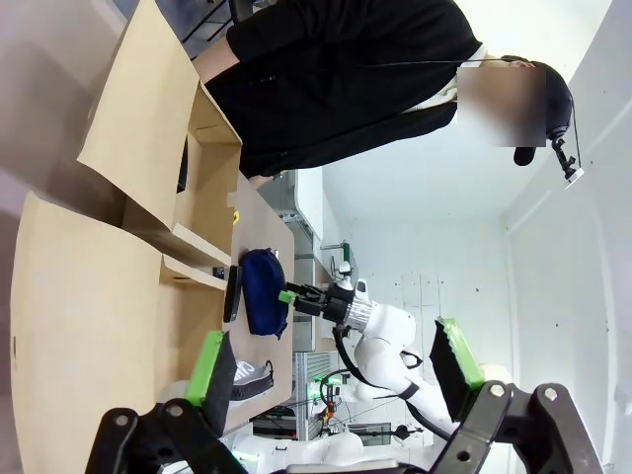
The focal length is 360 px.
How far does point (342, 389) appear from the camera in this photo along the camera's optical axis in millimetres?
2003

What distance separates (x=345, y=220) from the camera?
367.9cm

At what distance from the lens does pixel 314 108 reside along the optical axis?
745 mm

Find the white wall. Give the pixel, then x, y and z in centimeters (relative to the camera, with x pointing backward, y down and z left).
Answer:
(434, 238), at (-340.4, -3.8, -117.5)

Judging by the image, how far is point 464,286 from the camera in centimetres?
321.1

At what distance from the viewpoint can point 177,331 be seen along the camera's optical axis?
549 millimetres

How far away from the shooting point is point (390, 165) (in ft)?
9.096

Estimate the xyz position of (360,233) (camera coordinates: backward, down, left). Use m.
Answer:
(-3.605, -0.089, -0.456)

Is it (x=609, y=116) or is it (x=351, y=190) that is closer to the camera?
(x=609, y=116)

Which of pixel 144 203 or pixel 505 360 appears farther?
pixel 505 360

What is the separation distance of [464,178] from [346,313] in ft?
7.848

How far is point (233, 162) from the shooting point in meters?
0.643

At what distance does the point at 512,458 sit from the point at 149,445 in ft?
12.493

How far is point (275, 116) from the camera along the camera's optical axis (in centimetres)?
76.4

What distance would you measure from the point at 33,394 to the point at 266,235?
84.9 centimetres

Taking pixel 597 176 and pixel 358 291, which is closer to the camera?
pixel 358 291

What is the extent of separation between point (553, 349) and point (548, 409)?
2.872 metres

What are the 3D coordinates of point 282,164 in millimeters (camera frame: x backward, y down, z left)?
(-890, -197, 83)
